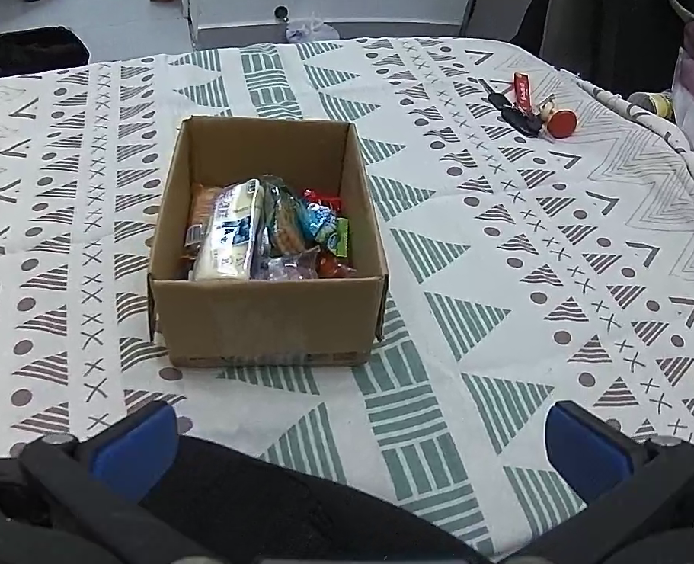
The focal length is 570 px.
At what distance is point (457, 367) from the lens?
441 millimetres

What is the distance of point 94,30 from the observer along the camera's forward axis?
168.9cm

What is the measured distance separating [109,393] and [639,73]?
90.3 centimetres

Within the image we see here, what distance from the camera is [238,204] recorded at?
44.9 centimetres

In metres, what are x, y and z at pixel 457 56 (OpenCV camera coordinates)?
(0.166, -0.340, 0.800)

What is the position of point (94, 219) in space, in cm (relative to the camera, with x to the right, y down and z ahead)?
(-24.5, -5.9, 50.9)

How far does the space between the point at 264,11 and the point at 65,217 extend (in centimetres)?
139.2

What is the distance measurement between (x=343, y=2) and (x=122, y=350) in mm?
1606

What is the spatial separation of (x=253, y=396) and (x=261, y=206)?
152 mm

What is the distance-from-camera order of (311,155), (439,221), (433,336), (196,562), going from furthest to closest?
(439,221), (311,155), (433,336), (196,562)

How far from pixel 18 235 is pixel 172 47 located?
54.03 inches

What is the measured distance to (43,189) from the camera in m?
0.537

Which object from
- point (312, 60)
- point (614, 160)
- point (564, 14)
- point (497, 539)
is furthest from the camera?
point (564, 14)

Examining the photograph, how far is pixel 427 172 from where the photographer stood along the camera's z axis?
23.98 inches

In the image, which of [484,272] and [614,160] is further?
[614,160]

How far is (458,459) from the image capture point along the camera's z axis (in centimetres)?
38.9

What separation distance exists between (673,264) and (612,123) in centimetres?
23.1

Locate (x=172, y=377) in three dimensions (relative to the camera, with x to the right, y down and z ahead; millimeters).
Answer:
(-129, 71, 401)

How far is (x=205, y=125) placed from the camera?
0.480 meters

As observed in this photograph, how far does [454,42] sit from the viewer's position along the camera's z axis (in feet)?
2.724

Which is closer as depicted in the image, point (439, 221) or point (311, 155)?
point (311, 155)

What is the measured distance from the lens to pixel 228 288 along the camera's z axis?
13.69 inches

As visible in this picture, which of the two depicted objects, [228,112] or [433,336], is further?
[228,112]
